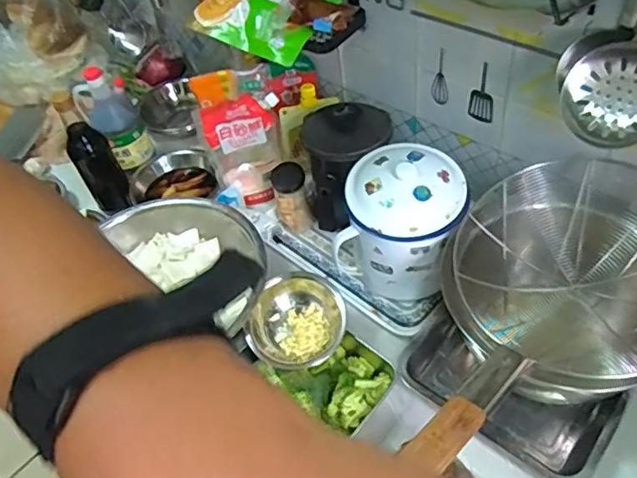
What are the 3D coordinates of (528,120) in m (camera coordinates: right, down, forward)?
(0.285, -0.161, 0.768)

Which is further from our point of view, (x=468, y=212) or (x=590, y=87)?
(x=468, y=212)

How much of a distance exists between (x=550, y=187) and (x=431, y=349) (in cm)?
27.0

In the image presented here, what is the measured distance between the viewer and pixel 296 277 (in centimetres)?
79.4

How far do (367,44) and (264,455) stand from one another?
0.84m

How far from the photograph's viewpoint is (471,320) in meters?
0.68

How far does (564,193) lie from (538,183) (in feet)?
0.14

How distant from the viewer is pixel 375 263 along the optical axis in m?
0.81

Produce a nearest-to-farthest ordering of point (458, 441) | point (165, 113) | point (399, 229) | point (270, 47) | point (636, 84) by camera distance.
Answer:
point (458, 441) → point (636, 84) → point (399, 229) → point (270, 47) → point (165, 113)

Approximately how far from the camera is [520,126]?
79.2 centimetres

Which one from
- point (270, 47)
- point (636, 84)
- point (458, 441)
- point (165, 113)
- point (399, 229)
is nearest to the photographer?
point (458, 441)

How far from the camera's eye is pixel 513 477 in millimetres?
679

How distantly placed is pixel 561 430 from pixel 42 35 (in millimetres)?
1184

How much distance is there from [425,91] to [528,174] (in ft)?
0.72

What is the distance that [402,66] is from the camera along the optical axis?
88.1 cm

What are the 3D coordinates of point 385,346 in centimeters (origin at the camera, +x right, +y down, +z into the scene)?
(9.5, 15.1, 80.5)

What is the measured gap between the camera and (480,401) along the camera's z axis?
1.827ft

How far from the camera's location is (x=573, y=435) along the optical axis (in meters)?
0.69

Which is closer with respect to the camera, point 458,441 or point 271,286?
point 458,441

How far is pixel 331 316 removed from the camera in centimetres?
78.8

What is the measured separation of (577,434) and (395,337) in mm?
257

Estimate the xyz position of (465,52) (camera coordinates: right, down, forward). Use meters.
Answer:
(0.200, -0.253, 0.766)
